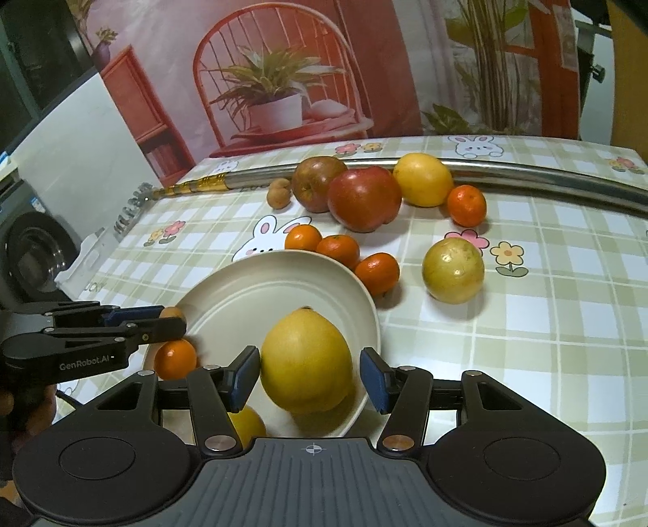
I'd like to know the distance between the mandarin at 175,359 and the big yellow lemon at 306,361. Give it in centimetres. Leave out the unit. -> 14.5
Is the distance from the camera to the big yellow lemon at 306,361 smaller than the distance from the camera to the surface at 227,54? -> Yep
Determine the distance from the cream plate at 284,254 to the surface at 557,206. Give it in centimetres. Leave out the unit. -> 28.7
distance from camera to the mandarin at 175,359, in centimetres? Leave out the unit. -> 21.8
